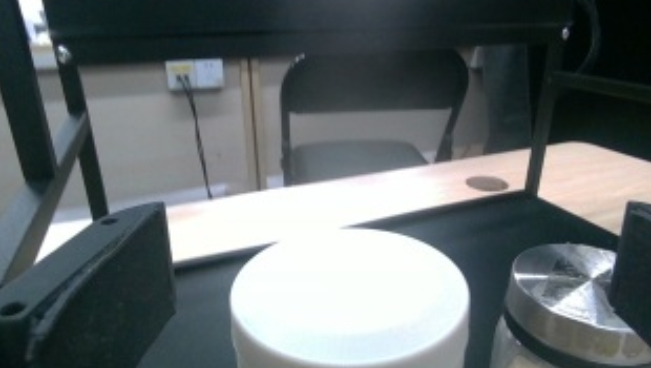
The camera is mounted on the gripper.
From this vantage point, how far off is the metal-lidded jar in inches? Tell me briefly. I'd estimate 6.5 inches.
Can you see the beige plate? No
